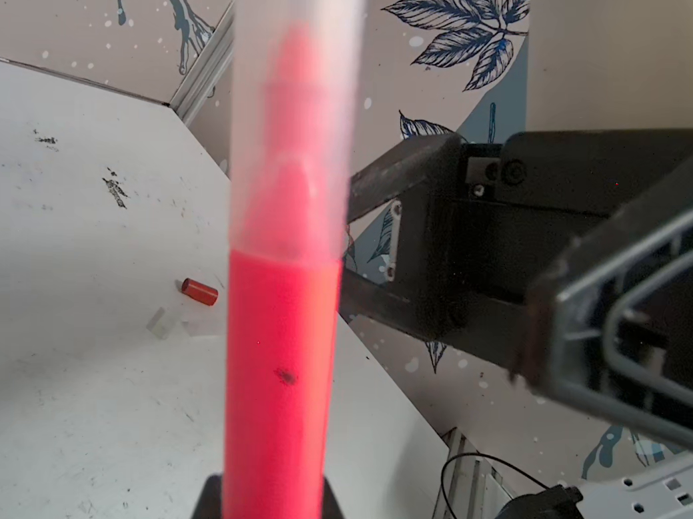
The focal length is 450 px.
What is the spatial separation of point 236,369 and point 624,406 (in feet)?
0.21

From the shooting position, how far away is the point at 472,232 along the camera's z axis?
6.46 inches

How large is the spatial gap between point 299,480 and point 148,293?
406 millimetres

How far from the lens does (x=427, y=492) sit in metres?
0.57

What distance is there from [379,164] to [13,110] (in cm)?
50.5

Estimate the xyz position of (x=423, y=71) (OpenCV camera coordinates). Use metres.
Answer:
(0.109, -0.266, 0.700)

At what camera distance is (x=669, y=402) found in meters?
0.09

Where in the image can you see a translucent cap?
(297, 20)

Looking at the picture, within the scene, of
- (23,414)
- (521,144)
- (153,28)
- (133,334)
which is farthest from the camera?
(153,28)

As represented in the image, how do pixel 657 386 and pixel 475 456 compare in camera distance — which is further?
pixel 475 456

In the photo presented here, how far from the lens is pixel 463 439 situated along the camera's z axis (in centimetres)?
74.7

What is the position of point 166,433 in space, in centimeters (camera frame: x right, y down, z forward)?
(-14.1, 12.6, 33.5)

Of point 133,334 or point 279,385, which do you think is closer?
point 279,385

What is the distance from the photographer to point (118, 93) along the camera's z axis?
2.336 ft

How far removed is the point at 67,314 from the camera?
0.33 m

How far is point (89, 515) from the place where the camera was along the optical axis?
25.6 cm

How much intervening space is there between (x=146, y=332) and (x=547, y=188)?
35.0cm

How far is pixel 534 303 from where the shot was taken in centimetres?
7.2
